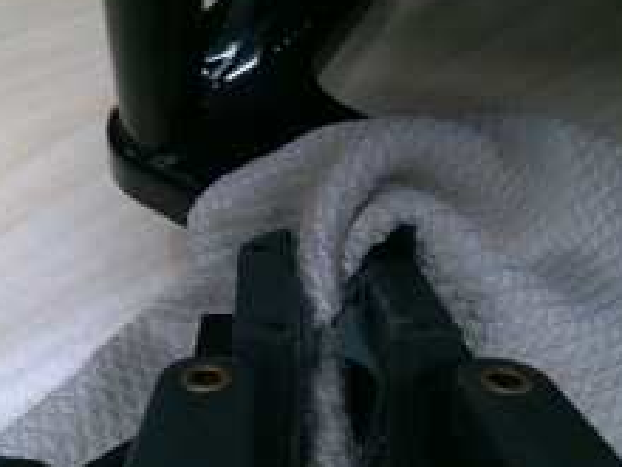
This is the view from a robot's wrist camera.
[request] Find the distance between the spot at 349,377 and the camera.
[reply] 3.2 inches.
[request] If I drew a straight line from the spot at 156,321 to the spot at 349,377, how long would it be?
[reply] 1.3 inches.
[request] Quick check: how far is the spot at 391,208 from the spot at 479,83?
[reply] 3.1 inches.
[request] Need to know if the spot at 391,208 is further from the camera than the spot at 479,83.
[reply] No.
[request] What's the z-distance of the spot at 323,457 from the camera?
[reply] 3.0 inches.
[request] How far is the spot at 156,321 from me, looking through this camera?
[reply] 3.8 inches.
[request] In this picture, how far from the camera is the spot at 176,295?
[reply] 3.9 inches.
